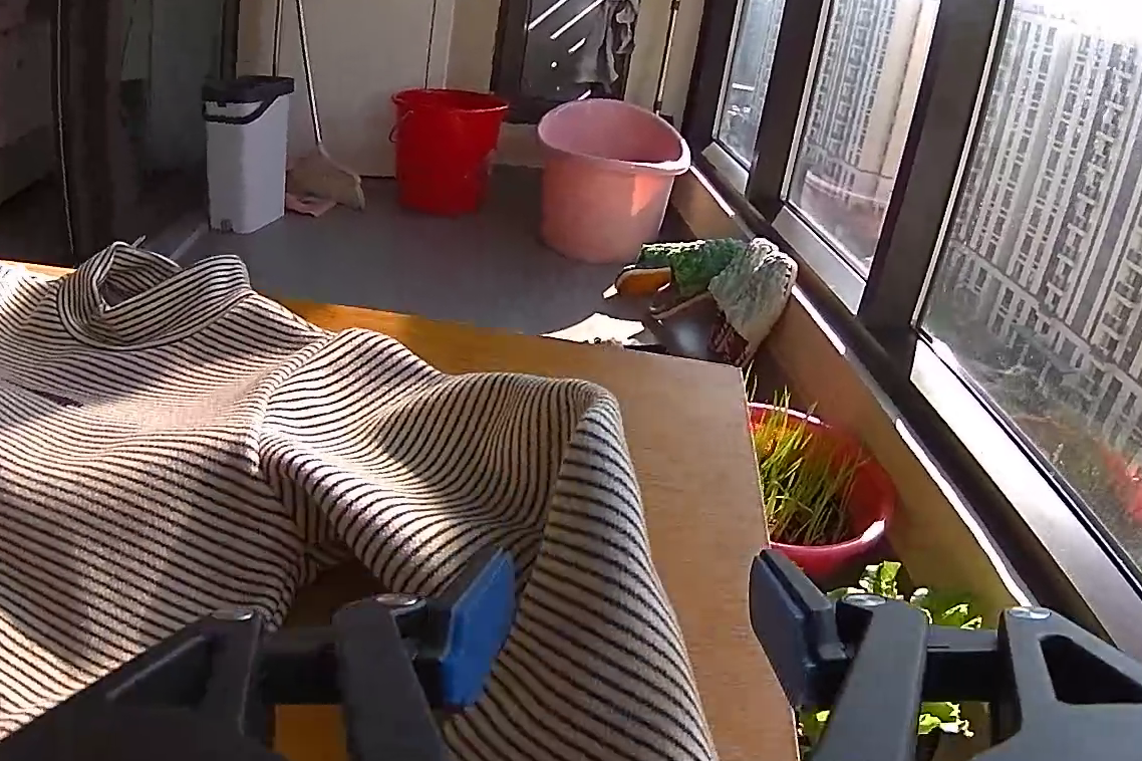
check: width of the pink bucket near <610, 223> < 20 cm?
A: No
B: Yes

A

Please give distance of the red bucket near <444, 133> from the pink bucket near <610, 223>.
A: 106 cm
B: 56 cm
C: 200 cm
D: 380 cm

B

